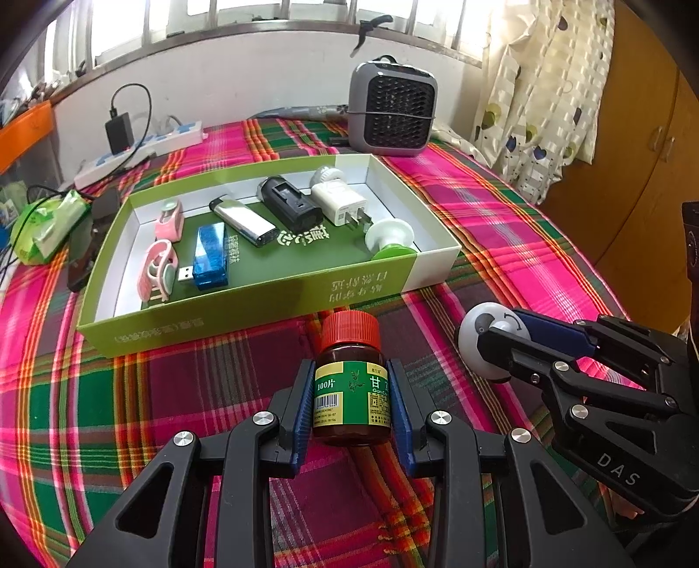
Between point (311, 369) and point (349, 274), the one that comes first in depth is point (311, 369).
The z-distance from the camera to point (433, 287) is 18.3cm.
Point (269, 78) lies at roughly 38.0cm from the camera.
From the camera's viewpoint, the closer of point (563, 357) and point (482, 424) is point (563, 357).
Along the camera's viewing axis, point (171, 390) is 11.7cm out.
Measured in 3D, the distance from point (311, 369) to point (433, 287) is 11.2cm.
